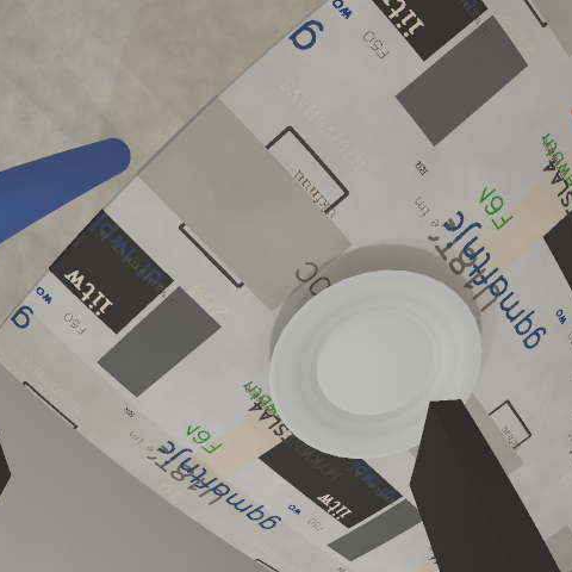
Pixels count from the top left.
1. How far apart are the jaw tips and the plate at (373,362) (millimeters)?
roughly 264 millimeters
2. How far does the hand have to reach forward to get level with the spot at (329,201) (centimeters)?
Approx. 22.5 centimeters.
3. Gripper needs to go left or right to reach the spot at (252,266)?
Right, no doubt.
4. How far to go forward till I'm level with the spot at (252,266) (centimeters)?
The spot at (252,266): 22.5 centimeters.
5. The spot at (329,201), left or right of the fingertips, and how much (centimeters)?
For the spot at (329,201): 6.1 centimeters right.
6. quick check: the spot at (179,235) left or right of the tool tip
It's left for the spot at (179,235).
